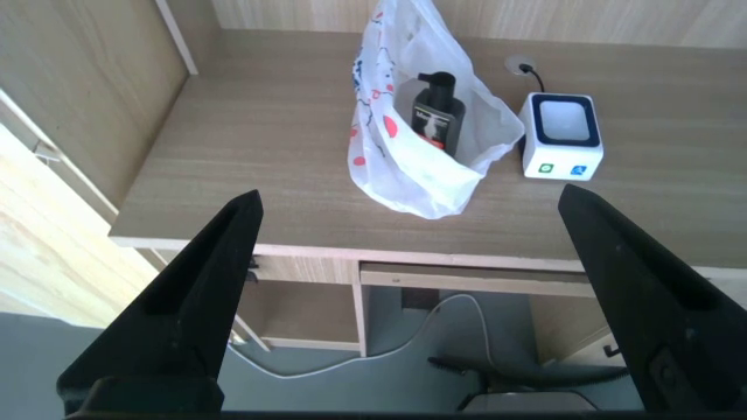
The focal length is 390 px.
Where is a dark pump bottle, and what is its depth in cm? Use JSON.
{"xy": [437, 106], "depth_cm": 46.0}
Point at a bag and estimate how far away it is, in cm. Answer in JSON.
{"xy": [411, 176], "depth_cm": 45.7}
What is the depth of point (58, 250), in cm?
62.2
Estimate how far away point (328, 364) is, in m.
1.038
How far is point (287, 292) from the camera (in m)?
1.036
